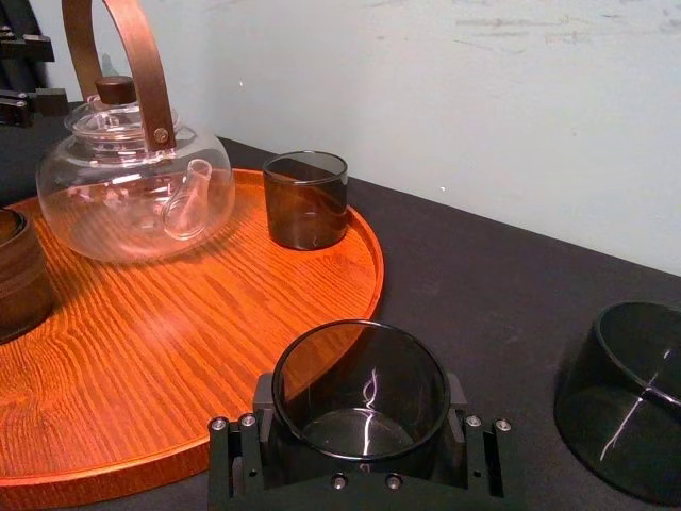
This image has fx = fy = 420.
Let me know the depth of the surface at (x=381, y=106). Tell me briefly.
Close to 432 mm.

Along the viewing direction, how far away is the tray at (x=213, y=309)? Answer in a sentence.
I'd estimate 275 mm.

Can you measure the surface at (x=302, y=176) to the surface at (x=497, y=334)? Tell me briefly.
Looks like 193 mm.

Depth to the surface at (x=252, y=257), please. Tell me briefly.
About 328 mm.

